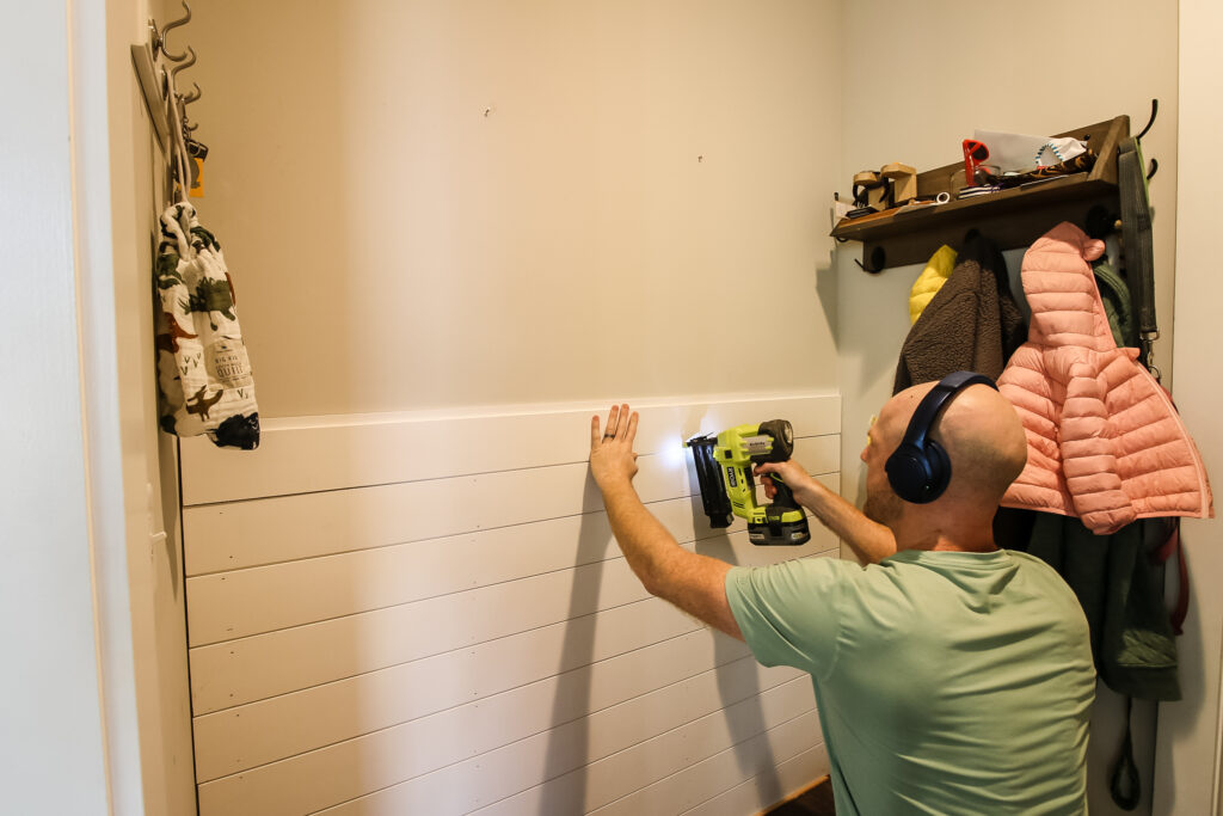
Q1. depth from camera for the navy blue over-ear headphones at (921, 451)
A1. 87.5 centimetres

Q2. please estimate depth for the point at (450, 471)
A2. 115.4 centimetres

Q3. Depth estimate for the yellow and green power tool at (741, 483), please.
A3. 134.6 centimetres

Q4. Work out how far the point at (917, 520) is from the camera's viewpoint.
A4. 93.0 centimetres

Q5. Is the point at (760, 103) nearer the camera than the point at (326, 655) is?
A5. no

